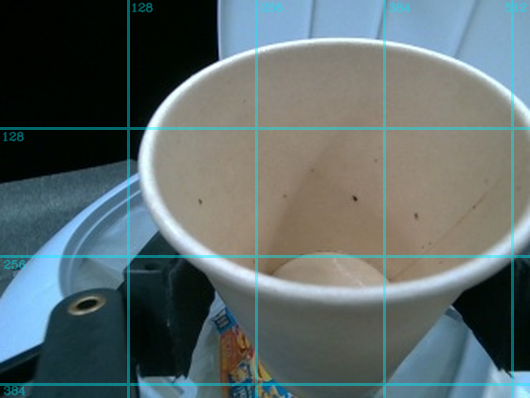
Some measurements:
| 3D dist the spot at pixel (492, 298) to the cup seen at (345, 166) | 0.061 metres |
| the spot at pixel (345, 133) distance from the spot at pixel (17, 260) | 1.489 metres |
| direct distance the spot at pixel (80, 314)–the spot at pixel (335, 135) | 0.080 metres |
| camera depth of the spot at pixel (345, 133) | 0.109 metres |
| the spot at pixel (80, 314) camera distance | 0.066 metres |
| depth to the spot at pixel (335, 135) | 0.110 metres |
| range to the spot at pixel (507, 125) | 0.067 metres |
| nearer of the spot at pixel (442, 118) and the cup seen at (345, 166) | the spot at pixel (442, 118) |
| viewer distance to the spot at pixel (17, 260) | 1.299 metres |
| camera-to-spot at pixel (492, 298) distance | 0.074 metres |
